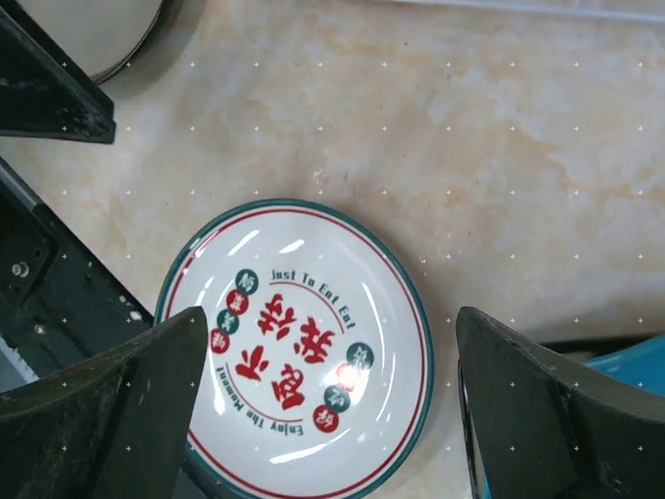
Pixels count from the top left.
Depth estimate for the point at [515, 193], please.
25.9 centimeters
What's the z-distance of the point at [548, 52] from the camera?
25.3 centimeters
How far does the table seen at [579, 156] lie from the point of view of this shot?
24.7 centimeters
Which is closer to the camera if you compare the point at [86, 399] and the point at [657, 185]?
the point at [86, 399]
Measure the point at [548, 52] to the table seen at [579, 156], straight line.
6.3 centimeters
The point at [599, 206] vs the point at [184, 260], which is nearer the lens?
the point at [599, 206]
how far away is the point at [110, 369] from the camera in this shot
9.2 centimeters
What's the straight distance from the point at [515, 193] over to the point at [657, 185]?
7.1 centimeters
